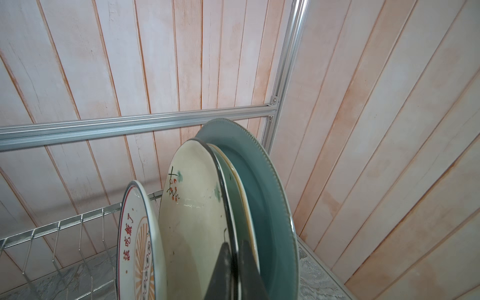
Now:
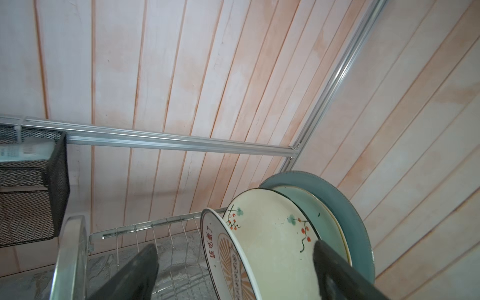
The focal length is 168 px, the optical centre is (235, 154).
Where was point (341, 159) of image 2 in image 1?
[326, 102]
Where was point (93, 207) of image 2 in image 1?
[37, 221]
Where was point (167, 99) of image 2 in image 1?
[63, 76]
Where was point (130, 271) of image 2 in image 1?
on the gripper
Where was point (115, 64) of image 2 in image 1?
out of view
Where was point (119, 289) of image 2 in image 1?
on the gripper
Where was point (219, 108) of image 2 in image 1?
[146, 74]
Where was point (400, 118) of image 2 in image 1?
[392, 17]
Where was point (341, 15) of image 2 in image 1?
out of view
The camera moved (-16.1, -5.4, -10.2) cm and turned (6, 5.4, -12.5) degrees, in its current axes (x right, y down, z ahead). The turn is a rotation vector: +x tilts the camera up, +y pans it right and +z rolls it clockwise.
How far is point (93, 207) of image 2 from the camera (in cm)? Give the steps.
Same point in image 1: (37, 221)
Lens distortion: small
Corrected for the turn = (37, 221) rotated by (-6, -5.4, 12.5) degrees = (-29, 198)
Parallax in x = -29 − 93 = -122 px
Pixels from centre = -29 − 235 = -264 px
Depth = (focal length × move right − pixels from centre × move ahead) / parallax = (168 × (-16.1) − (-264) × (-10.2)) / (-122) = (-2704.8 − 2692.8) / (-122) = -5397.6 / (-122) = 44.2 cm
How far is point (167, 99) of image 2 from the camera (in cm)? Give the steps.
Same point in image 1: (63, 76)
Lens distortion: small
Corrected for the turn = (63, 76) rotated by (-6, -5.4, 12.5) degrees = (60, 52)
Parallax in x = 60 − 167 = -107 px
Pixels from centre = 60 − 235 = -175 px
Depth = (focal length × move right − pixels from centre × move ahead) / parallax = (168 × (-16.1) − (-175) × (-10.2)) / (-107) = (-2704.8 − 1785) / (-107) = -4489.8 / (-107) = 42.0 cm
